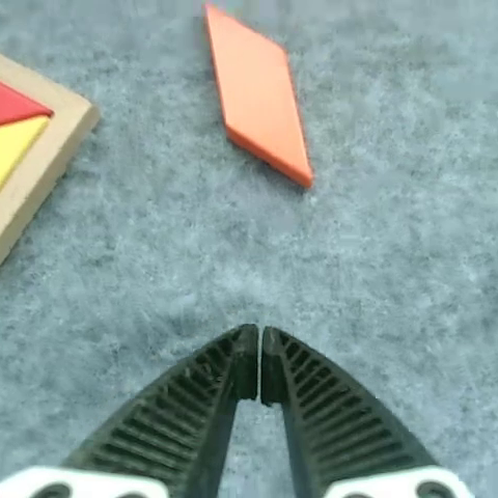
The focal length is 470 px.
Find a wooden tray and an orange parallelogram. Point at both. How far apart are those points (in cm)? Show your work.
Wooden tray: pixel (35, 172), depth ≈ 15.7 cm
Orange parallelogram: pixel (256, 95), depth ≈ 16.1 cm
Gap across the image ≈ 7.8 cm
Depth gap = 16.1 - 15.7 = 0.4 cm
Straight-line distance = sqrt(gap across the image^2 + depth gap^2) = sqrt(7.8^2 + 0.4^2) = 7.8 cm
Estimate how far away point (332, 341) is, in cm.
15.0
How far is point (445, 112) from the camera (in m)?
0.17
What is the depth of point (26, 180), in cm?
15.6
